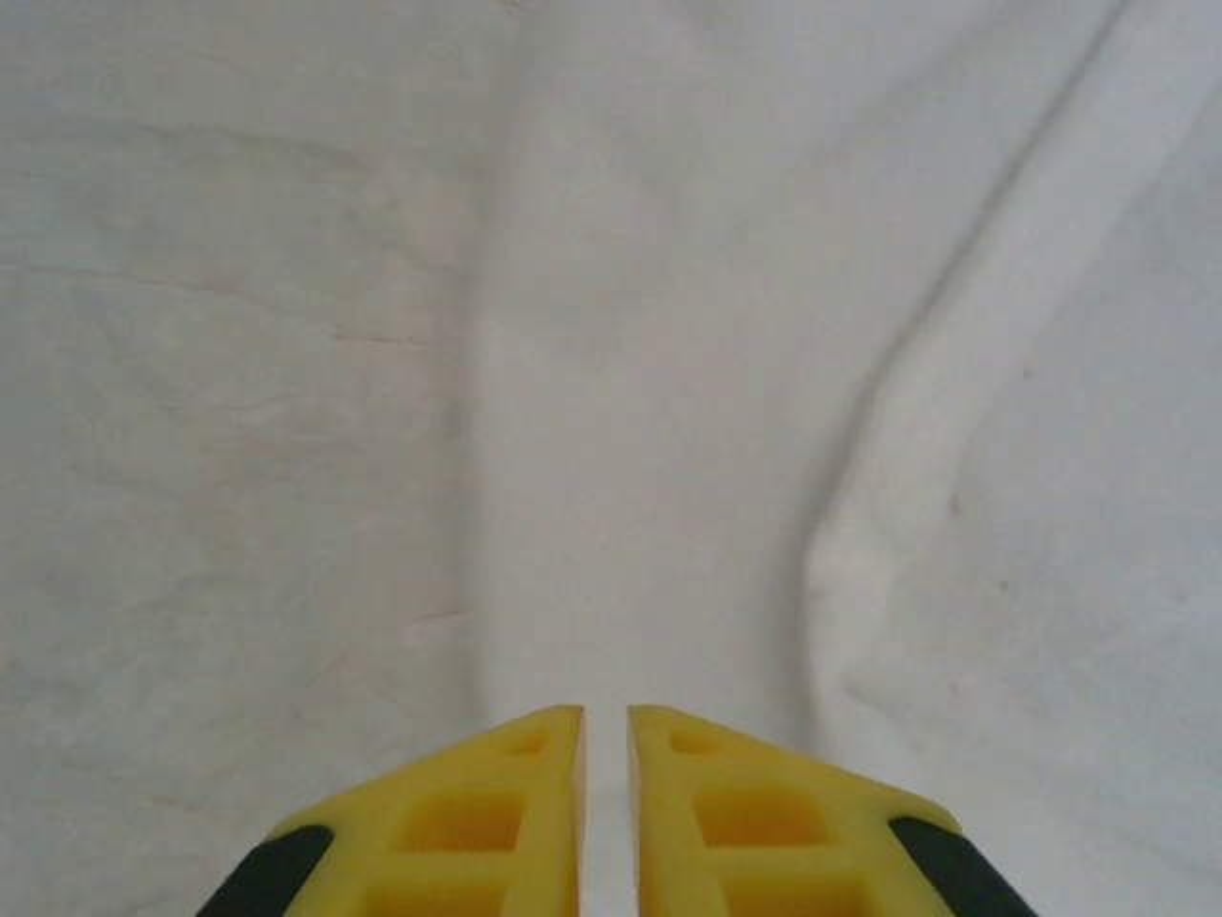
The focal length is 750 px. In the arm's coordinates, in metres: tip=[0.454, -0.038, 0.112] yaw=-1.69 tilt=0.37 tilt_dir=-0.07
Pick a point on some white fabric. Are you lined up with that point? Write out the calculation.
White fabric: pixel (774, 285)
Where the gripper would land: (610, 575)
Gap right in the picture ≈ 0.038 m
Gap up in the picture ≈ 0.068 m
Picture right, in the arm's axes = (cos(yaw), sin(yaw)) = (cos(-1.69), sin(-1.69)) = (-0.119, -0.993)
Picture up, in the arm's axes = (-sin(yaw), cos(yaw)) = (0.993, -0.119)
Move = gap right × picture right + gap up × picture up = 0.038 × (-0.119, -0.993) + 0.068 × (0.993, -0.119) = (0.063, -0.046) m
Goal = tip + move = (0.454, -0.038) + (0.063, -0.046) = (0.517, -0.084) m
Length of the move = √(0.063² + (-0.046)²) = 0.078 m
Lined up (within 0.02 m)? 0.078 ≥ 0.02, so no
